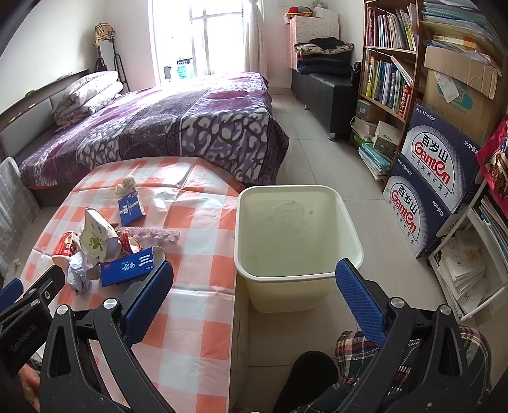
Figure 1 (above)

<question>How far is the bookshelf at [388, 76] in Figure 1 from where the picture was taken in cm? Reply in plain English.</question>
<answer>Looks like 64.9 centimeters.</answer>
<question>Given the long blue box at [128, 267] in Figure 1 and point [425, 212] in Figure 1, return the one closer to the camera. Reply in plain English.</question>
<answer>The long blue box at [128, 267] in Figure 1 is in front.</answer>
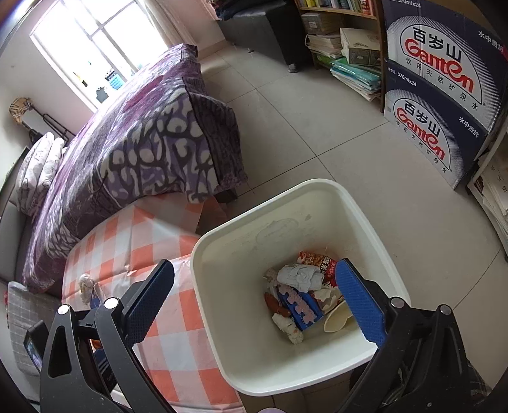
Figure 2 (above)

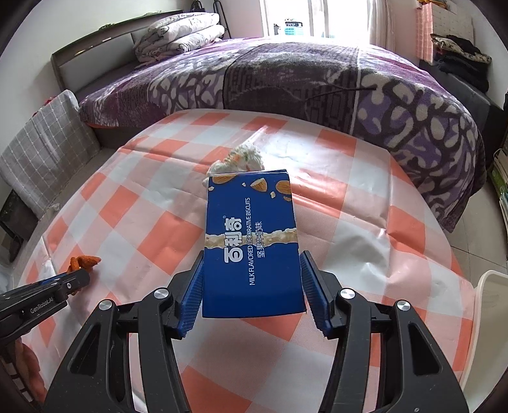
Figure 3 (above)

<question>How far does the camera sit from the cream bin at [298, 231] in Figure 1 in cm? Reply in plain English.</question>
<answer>Around 52.5 centimeters.</answer>
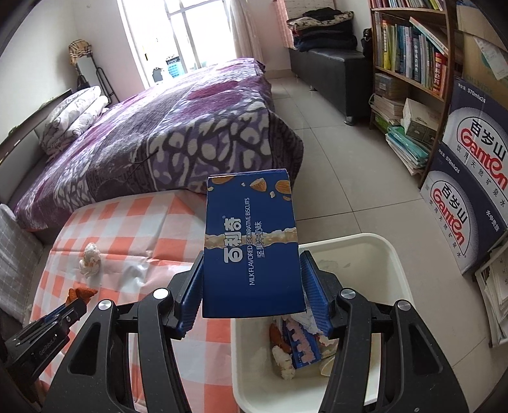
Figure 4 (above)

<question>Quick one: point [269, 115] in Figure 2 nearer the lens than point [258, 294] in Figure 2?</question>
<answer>No</answer>
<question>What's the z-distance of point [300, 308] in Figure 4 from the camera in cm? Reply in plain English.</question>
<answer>I'd say 8.8 centimeters.</answer>
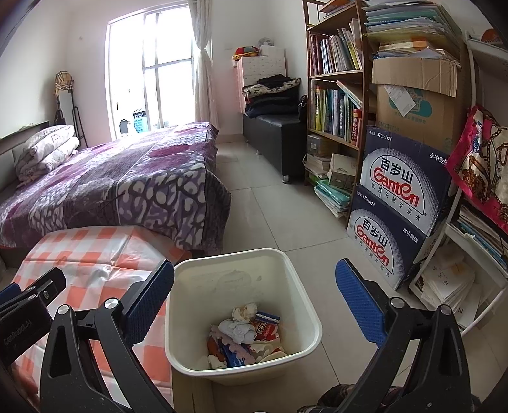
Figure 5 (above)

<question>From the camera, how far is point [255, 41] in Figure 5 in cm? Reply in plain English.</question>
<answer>Estimated at 183.1 centimeters.</answer>
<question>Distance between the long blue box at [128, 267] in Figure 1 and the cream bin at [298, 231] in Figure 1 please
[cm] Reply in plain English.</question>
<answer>They're about 41.5 centimeters apart.</answer>
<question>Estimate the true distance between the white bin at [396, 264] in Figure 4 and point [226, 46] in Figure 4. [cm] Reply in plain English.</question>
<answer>approx 250.3 centimeters</answer>
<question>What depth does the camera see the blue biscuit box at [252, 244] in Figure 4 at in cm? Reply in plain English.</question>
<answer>Estimated at 10.6 centimeters.</answer>
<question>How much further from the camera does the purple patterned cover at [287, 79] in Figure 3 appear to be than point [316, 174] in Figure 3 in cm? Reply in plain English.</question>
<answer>8.9 centimeters more distance.</answer>
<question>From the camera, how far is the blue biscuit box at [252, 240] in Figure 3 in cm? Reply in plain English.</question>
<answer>Approximately 10.9 centimeters.</answer>
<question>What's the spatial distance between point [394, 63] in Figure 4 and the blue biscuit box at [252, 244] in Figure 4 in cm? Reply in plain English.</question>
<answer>Approximately 95.6 centimeters.</answer>
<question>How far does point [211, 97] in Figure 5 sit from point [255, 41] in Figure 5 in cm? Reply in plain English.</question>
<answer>Straight line: 93.7 centimeters.</answer>
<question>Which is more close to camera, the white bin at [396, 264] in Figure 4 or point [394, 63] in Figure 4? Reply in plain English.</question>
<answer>The white bin at [396, 264] in Figure 4 is closest.</answer>
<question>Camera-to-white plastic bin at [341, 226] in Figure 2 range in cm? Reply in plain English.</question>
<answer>26.8 centimeters, roughly.</answer>
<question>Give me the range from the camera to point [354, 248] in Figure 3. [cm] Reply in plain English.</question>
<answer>The camera is 14.8 centimeters from point [354, 248] in Figure 3.</answer>
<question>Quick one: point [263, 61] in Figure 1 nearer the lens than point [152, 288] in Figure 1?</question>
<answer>No</answer>
